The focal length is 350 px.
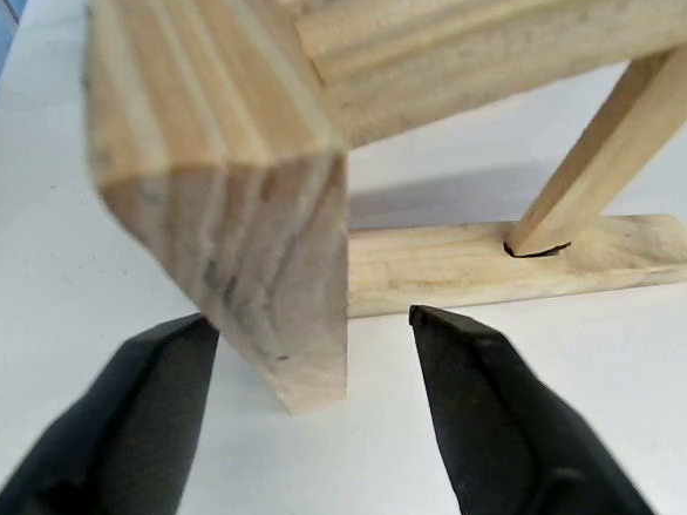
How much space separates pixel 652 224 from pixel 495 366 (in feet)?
0.592

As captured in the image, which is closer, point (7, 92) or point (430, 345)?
point (430, 345)

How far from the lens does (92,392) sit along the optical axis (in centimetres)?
5.8

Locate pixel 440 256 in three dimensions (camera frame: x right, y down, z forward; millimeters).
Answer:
(45, 0, 170)

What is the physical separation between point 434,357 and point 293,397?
4.9 cm

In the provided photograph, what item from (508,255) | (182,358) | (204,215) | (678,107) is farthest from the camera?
(508,255)

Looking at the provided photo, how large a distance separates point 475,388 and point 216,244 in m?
0.054

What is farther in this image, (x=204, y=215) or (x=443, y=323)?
(x=443, y=323)

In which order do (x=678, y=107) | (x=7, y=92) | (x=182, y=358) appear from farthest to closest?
(x=7, y=92) → (x=678, y=107) → (x=182, y=358)

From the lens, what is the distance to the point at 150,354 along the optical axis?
6.4cm

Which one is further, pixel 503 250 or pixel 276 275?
pixel 503 250

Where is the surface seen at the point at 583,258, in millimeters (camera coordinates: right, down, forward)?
(113, 1, 173)

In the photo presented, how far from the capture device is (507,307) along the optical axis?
0.182 meters

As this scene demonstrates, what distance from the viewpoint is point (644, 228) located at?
18.5 centimetres

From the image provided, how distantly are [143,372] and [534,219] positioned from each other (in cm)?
15.2

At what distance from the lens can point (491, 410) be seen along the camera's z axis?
0.203ft

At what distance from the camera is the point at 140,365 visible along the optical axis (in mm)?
62

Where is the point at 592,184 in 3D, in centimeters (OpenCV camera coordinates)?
(9.2, -2.7, 13.6)

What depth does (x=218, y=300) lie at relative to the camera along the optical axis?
2.53 inches

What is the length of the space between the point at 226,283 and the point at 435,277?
0.395ft

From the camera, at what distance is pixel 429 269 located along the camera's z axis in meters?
0.166

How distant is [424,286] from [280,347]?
0.300 ft

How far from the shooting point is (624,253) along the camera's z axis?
0.577 ft
